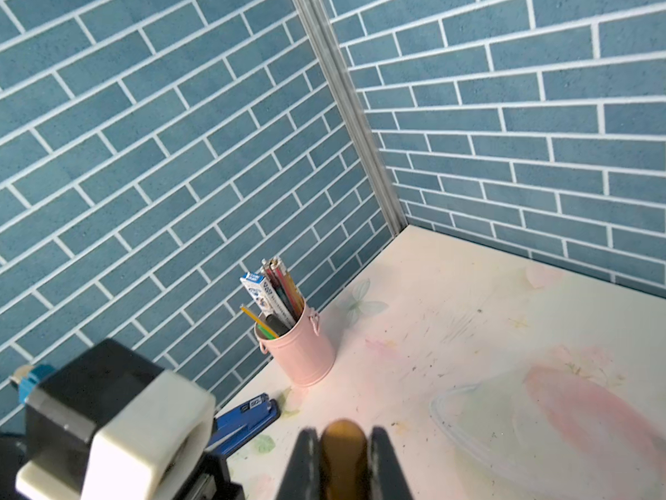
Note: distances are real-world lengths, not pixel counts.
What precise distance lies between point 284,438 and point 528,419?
0.336 m

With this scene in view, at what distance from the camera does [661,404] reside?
41.0cm

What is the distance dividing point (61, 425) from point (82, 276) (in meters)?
0.540

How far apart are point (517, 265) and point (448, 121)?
0.817ft

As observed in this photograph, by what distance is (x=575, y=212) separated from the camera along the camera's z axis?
0.515m

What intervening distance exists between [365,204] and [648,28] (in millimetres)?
555

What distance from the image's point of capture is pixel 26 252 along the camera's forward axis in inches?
20.46

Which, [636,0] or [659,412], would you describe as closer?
[636,0]

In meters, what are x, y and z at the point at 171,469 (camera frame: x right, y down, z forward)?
(-0.050, 0.063, 0.120)

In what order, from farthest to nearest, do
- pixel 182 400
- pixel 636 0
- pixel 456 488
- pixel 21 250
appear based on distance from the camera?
pixel 21 250 → pixel 456 488 → pixel 636 0 → pixel 182 400

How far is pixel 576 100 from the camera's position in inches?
16.67

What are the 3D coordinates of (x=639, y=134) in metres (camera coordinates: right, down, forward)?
(0.329, -0.117, 0.397)

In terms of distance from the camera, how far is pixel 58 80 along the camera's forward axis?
49.1 centimetres

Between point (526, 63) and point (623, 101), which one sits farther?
point (526, 63)

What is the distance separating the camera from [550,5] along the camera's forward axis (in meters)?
0.382

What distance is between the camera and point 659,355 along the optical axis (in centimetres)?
44.2

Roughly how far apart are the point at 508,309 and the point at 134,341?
59.7cm

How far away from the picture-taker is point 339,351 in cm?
66.0

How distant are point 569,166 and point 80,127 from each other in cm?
66.1

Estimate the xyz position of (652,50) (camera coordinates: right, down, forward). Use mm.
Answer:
(300, -176, 344)

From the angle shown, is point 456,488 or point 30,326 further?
point 30,326

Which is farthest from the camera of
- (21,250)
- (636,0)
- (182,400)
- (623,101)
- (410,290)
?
(410,290)

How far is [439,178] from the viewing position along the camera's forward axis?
2.265ft
